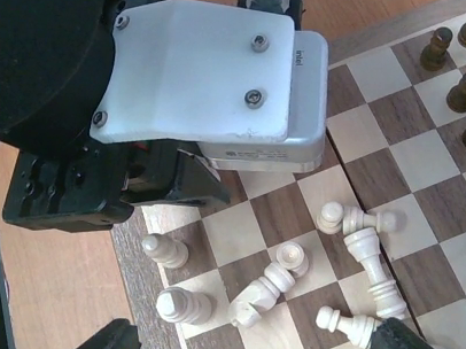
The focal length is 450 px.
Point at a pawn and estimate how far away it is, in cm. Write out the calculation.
Pixel: (434, 55)
Edge pixels: (429, 70), (441, 27)
Span in the image = sqrt((441 - 429)^2 + (70 - 27)^2) = 45 px
Physical span: about 2.7 cm
Distance from the camera = focal length * physical span / span in the image = 450 * 2.7 / 45 = 27.0 cm
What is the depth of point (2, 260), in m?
0.303
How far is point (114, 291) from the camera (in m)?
0.285
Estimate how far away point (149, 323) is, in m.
0.252
